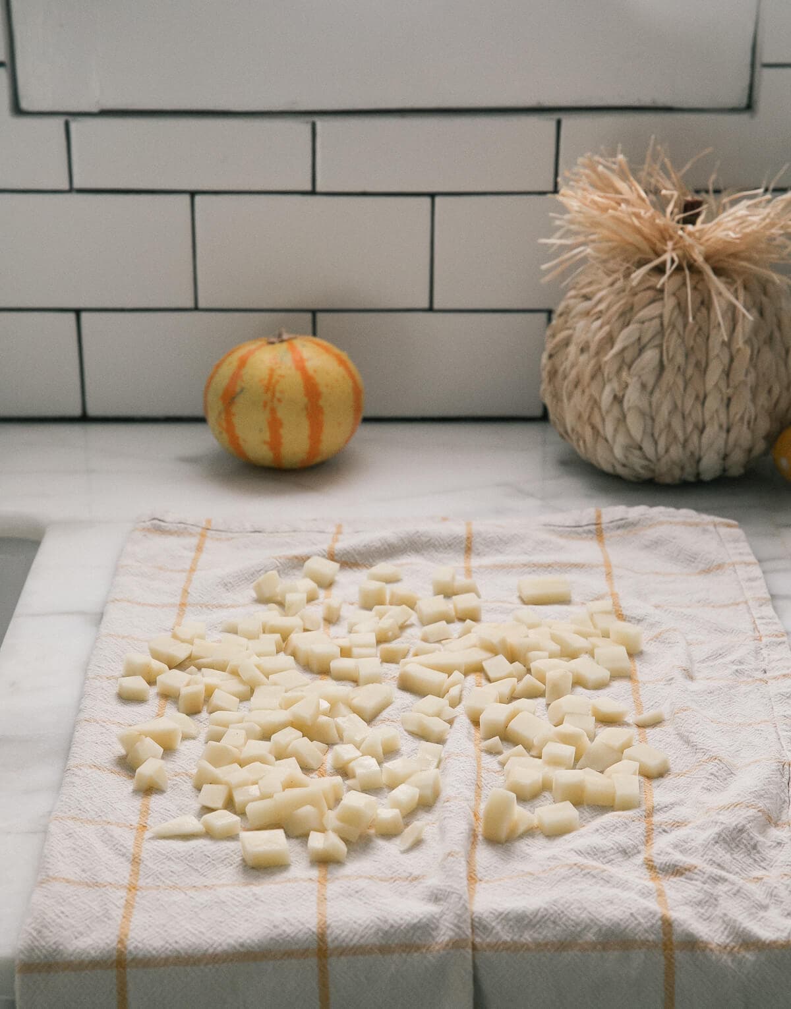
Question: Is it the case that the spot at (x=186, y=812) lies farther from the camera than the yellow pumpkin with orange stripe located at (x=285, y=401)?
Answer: no

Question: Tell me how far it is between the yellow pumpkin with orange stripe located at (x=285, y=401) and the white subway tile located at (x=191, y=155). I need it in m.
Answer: 0.190 m

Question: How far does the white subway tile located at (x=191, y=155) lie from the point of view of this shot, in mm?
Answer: 1232 mm

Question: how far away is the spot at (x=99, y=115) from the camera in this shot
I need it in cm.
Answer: 122.6 cm

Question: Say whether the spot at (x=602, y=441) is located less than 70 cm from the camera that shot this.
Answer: no

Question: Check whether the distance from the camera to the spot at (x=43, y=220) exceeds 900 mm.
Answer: yes

